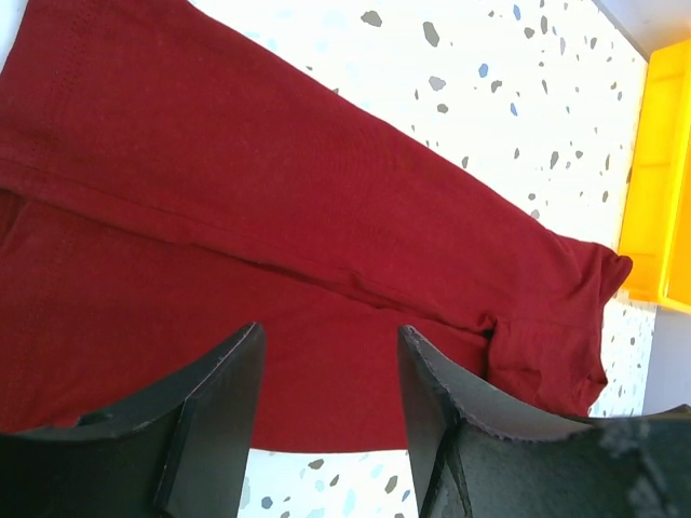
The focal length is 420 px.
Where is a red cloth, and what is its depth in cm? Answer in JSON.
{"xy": [202, 193], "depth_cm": 23.5}
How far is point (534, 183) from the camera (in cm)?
44.7
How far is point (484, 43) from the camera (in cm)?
37.8
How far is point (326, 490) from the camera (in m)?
0.31
